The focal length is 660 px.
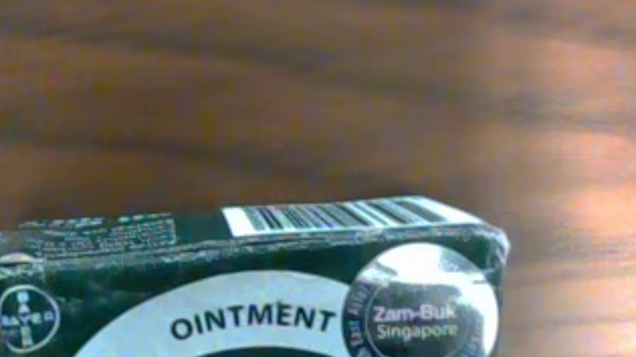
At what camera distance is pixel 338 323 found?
73 mm

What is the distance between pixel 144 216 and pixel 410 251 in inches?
1.39

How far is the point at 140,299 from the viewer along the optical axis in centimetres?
6.8

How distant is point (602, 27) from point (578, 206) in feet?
0.091

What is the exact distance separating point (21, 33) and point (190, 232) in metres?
0.039

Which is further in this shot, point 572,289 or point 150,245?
point 572,289

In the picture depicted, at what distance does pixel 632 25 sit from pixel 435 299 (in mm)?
60

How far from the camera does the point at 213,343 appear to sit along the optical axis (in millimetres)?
70

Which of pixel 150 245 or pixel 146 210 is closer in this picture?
pixel 150 245

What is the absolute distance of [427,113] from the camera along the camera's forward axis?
10.2cm

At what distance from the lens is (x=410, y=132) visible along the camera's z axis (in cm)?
10.2

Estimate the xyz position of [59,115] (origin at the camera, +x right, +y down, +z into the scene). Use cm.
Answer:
(-3.7, -0.9, 8.9)

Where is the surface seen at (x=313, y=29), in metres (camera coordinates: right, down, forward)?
(-0.001, -0.022, 0.097)

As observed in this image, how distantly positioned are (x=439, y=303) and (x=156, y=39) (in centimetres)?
5.2

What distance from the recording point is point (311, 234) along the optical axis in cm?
7.3

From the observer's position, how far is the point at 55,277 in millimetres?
66

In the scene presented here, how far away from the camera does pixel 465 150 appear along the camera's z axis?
0.104m

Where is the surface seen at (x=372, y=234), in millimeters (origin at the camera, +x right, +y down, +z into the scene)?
(6, 6, 74)

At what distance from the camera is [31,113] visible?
0.289 ft

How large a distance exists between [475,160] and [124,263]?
0.193ft

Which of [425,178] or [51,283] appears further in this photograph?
[425,178]
